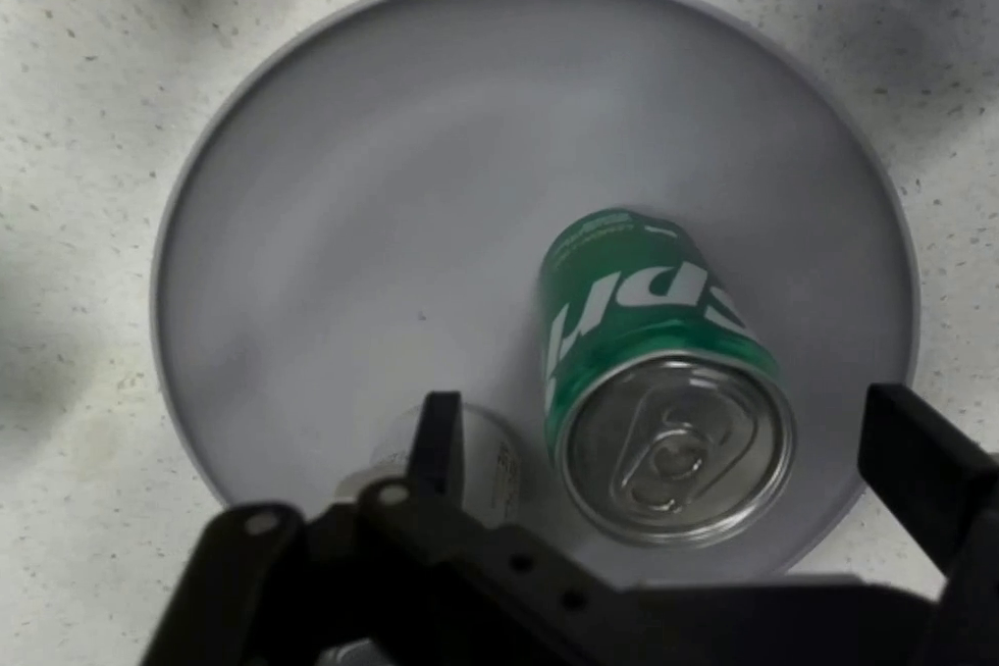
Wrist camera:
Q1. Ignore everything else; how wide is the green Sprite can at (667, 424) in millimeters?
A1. 51

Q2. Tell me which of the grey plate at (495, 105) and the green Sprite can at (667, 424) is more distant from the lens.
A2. grey plate

